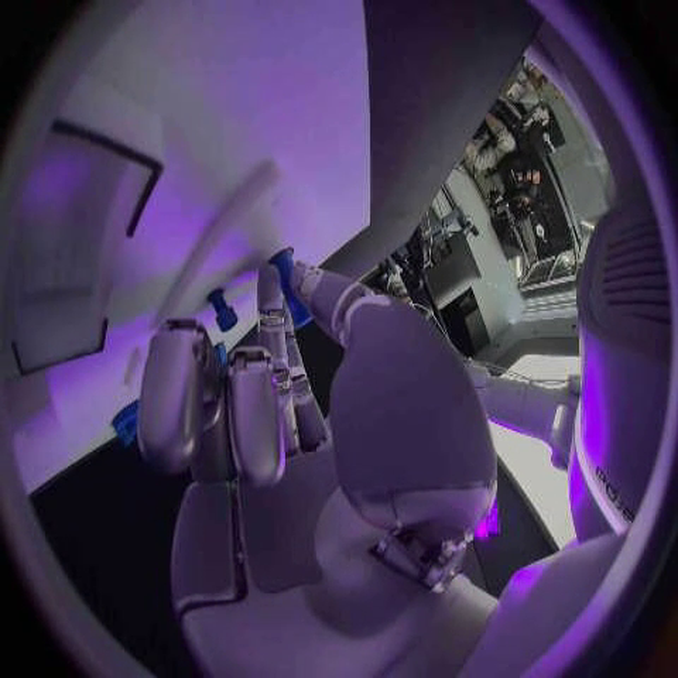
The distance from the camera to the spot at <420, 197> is 237 mm.
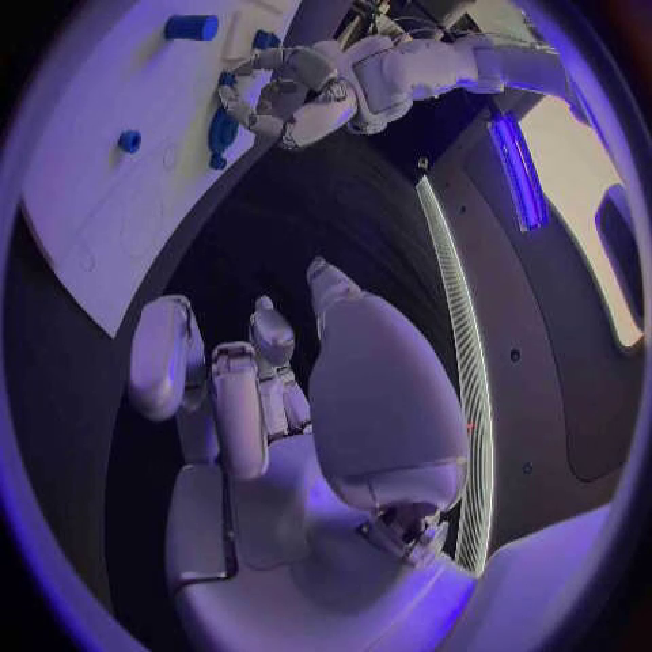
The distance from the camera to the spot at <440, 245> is 2039 mm.
